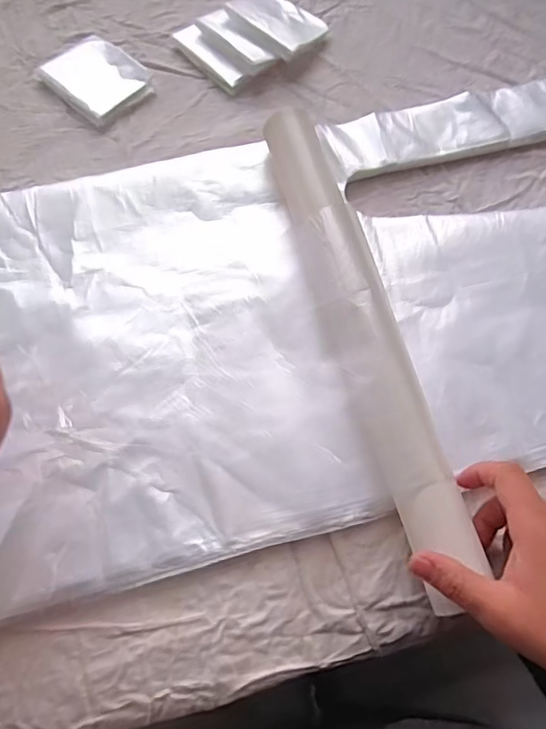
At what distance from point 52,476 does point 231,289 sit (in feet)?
0.567

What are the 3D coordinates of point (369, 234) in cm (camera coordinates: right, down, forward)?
(7.4, -9.9, 41.7)

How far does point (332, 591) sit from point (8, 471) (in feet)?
0.713

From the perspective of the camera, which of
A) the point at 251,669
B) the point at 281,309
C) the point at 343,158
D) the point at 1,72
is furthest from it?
the point at 1,72

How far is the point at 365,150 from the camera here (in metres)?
0.438

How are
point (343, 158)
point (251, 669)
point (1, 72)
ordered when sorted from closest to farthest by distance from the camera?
point (251, 669) → point (343, 158) → point (1, 72)

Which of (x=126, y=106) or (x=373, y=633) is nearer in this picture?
(x=373, y=633)

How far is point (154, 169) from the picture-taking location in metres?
0.439

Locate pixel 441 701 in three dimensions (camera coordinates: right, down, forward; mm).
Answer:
(123, 247, 407)

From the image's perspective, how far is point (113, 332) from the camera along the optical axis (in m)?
0.381

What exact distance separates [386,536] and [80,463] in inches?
7.99

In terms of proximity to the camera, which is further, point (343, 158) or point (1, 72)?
point (1, 72)

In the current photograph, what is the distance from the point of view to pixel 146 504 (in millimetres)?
351

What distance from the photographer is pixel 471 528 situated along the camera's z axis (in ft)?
1.061

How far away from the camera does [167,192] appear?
431 millimetres

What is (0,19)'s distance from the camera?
505mm

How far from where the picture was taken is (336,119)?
18.47 inches

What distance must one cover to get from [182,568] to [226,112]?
1.214 ft

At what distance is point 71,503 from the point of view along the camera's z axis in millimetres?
350

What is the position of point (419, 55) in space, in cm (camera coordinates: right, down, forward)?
(13.5, -28.4, 49.8)

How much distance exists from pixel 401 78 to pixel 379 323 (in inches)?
10.50

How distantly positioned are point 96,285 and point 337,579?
26.3cm

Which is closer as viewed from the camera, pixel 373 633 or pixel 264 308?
pixel 373 633
